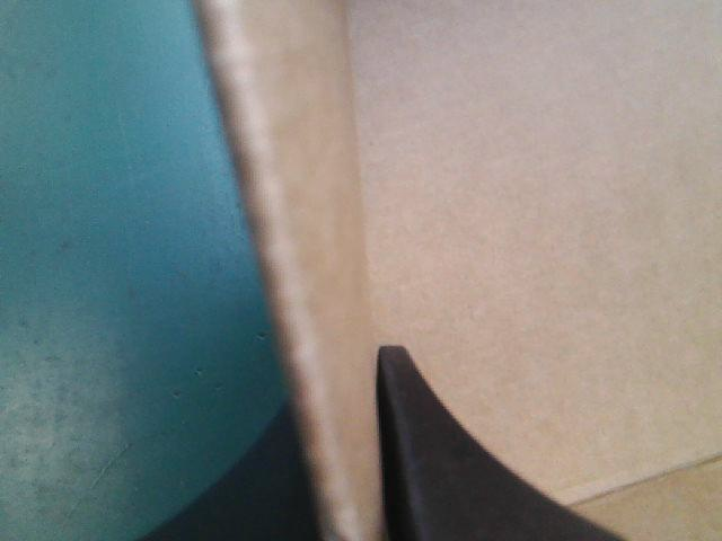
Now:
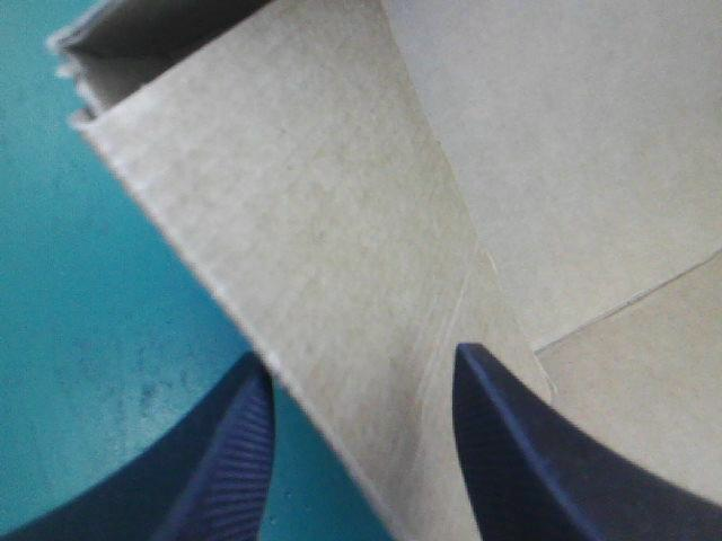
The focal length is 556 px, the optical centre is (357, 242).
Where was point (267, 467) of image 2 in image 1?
on the gripper
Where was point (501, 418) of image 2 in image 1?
on the gripper
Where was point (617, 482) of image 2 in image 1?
on the gripper
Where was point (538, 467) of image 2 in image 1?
on the gripper
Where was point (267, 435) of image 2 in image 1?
on the gripper
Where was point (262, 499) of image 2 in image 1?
on the gripper
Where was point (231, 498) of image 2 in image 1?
on the gripper
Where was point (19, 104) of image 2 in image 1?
out of view
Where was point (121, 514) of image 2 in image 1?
on the gripper
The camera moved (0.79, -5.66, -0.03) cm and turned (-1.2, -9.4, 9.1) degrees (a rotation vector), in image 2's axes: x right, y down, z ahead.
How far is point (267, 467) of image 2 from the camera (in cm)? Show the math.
Same point in image 1: it moves with the camera, so can't triangulate
Depth by eye ≈ 11.1 cm
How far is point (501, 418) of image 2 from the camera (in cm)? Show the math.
Same point in image 1: it moves with the camera, so can't triangulate
Depth by eye ≈ 8.6 cm
